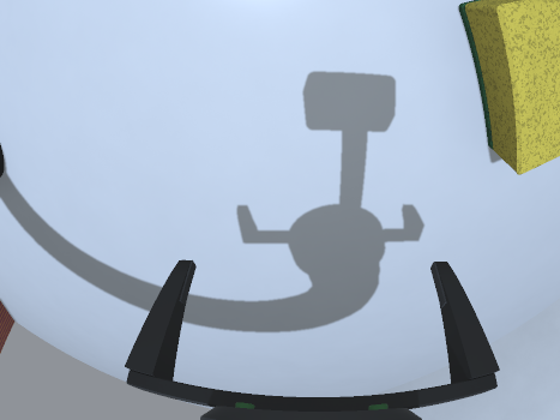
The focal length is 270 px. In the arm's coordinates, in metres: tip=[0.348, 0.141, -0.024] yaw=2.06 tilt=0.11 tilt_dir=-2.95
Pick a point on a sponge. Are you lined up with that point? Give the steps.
Sponge: at (529, 73)
Where the gripper would land: (309, 171)
Offset right in the picture ≈ 0.105 m
Offset up in the picture ≈ 0.082 m
Picture right, in the arm's axes = (cos(yaw), sin(yaw)) = (cos(2.06), sin(2.06)) = (-0.470, 0.883)
Picture up, in the arm's axes = (-sin(yaw), cos(yaw)) = (-0.883, -0.470)
Move = offset right · picture right + offset up · picture up = 0.105 · (-0.470, 0.883) + 0.082 · (-0.883, -0.470) = (-0.122, 0.054) m
Target = tip + move = (0.348, 0.141) + (-0.122, 0.054) = (0.226, 0.195) m
Length of the move = √((-0.122)² + 0.054²) = 0.133 m
Lined up (within 0.02 m)? 0.133 ≥ 0.02, so no
